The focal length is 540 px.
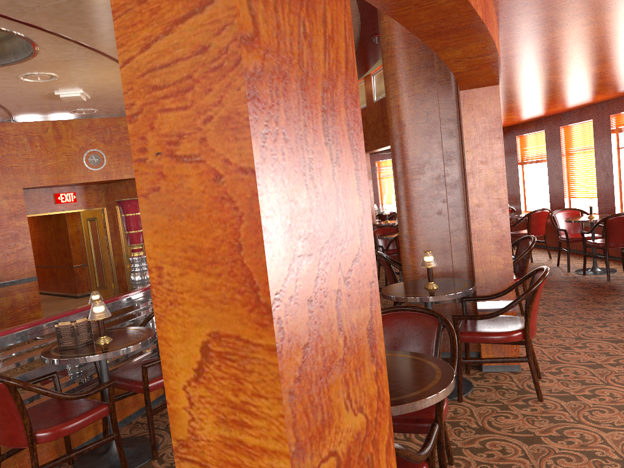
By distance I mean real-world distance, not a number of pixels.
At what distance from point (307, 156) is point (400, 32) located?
3702 millimetres

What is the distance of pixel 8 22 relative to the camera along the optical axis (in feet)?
15.4

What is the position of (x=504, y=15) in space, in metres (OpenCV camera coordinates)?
(0.99, -1.16, 2.77)

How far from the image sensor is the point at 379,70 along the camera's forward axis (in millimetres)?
8921

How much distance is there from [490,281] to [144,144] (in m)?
3.44

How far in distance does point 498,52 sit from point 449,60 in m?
0.24

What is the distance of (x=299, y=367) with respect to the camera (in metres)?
0.84

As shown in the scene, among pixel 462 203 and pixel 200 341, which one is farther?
pixel 462 203

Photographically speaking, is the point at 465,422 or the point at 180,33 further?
the point at 465,422

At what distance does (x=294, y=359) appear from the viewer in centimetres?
83

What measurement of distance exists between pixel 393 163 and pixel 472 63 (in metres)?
1.57

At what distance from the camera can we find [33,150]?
922 cm

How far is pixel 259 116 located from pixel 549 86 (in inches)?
217

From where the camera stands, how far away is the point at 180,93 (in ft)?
2.72

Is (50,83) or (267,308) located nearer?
(267,308)

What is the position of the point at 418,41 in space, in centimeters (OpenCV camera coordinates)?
(82, -154, 417)

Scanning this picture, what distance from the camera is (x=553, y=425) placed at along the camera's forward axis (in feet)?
10.1

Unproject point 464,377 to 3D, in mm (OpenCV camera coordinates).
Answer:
(1107, 991, 3936)

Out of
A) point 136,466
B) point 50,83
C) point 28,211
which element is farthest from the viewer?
point 28,211

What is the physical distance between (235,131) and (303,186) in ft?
0.49

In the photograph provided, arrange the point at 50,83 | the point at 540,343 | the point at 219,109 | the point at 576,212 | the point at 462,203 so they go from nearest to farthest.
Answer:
the point at 219,109 < the point at 462,203 < the point at 540,343 < the point at 50,83 < the point at 576,212

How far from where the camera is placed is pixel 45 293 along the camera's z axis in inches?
536

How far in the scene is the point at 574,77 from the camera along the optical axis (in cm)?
505
